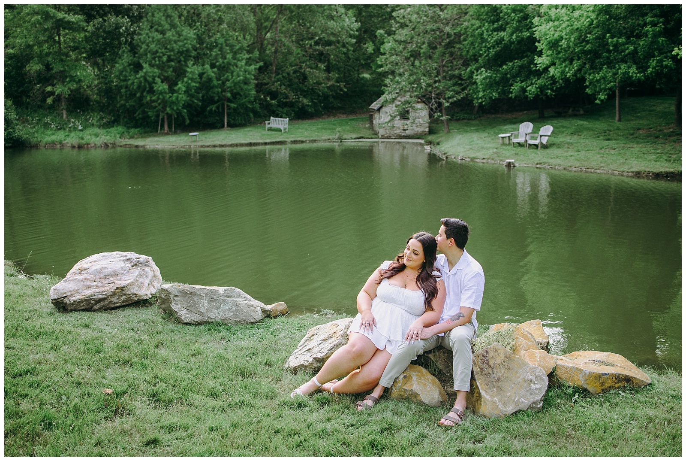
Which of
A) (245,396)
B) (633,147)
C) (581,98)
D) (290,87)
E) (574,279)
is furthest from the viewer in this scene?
(290,87)

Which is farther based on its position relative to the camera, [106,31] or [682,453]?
[106,31]

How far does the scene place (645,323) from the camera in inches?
282

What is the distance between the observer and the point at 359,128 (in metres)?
38.8

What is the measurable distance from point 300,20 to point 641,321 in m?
42.7

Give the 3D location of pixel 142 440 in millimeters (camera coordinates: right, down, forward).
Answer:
(-1447, 1516, 3639)

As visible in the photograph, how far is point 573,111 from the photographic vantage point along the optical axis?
33250mm

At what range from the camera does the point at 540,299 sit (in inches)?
318

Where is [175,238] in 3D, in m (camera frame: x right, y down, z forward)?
(-3.88, 0.17, 11.67)

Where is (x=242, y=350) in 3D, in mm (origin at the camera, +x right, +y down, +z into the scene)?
(-1087, 1290, 5426)

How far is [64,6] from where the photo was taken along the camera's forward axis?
37.1 metres

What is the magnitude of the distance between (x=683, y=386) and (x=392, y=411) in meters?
2.53

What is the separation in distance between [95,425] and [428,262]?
305 cm

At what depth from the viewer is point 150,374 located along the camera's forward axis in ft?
15.1

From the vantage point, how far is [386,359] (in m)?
4.45

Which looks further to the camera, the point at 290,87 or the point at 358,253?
the point at 290,87

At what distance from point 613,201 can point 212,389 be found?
14.1m

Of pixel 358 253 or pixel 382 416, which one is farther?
pixel 358 253

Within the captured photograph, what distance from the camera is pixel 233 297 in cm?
654

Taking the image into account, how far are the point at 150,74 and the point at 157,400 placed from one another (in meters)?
35.0

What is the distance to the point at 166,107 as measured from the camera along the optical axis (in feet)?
119

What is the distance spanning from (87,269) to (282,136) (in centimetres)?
2930

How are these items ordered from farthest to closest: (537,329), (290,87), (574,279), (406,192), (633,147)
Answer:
(290,87)
(633,147)
(406,192)
(574,279)
(537,329)
